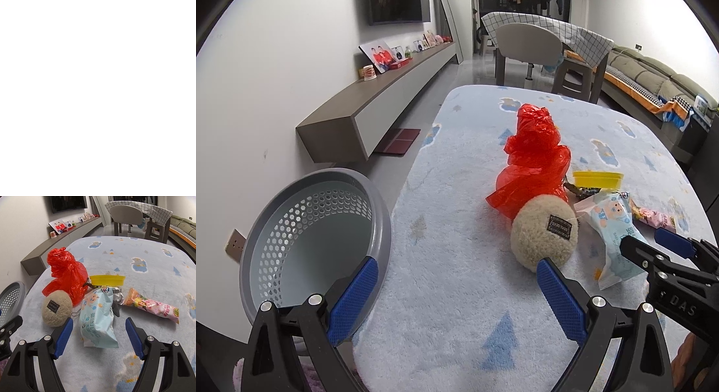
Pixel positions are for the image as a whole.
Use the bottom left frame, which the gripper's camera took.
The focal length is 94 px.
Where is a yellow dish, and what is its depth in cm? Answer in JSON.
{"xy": [107, 280], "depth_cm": 18.3}
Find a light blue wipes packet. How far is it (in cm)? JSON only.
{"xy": [96, 309], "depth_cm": 13.3}
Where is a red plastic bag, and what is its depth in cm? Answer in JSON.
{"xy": [68, 274], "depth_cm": 18.1}
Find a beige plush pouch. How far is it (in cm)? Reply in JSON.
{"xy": [56, 309], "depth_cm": 15.5}
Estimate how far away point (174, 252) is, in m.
0.332
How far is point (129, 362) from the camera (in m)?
0.125
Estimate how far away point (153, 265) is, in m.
0.265
